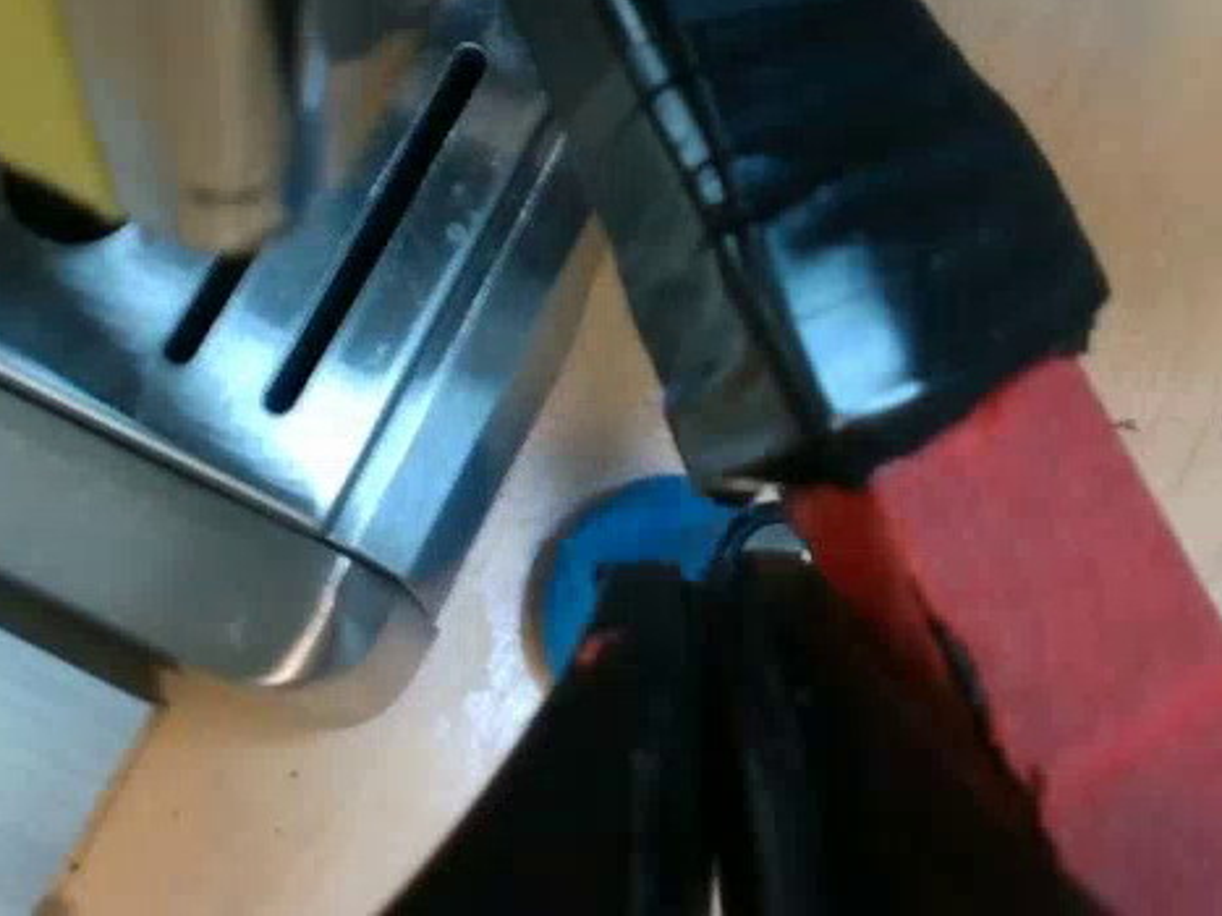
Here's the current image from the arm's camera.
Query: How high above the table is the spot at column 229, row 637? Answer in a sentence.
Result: Relative to the table, the height of the spot at column 229, row 637 is 5.3 cm.
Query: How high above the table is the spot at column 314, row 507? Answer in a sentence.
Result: Measured up from the table, the spot at column 314, row 507 is at 5.6 cm.
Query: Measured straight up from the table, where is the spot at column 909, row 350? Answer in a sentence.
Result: Measured up from the table, the spot at column 909, row 350 is at 19.5 cm.
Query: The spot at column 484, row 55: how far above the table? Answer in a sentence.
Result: Relative to the table, the height of the spot at column 484, row 55 is 5.6 cm.
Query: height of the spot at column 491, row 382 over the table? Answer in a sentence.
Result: Measured up from the table, the spot at column 491, row 382 is at 5.2 cm.
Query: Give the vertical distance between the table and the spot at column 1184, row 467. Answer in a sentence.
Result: Relative to the table, the height of the spot at column 1184, row 467 is 0.0 cm.
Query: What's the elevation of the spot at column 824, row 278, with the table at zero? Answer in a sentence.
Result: The spot at column 824, row 278 is 19.5 cm above the table.
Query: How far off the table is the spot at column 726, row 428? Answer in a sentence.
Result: The spot at column 726, row 428 is 18.6 cm above the table.
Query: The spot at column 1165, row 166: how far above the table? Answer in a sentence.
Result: The spot at column 1165, row 166 is 0.0 cm above the table.
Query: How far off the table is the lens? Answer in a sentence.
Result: The lens's height over the table is 28.4 cm.
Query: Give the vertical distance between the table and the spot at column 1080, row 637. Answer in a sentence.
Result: Relative to the table, the height of the spot at column 1080, row 637 is 19.4 cm.
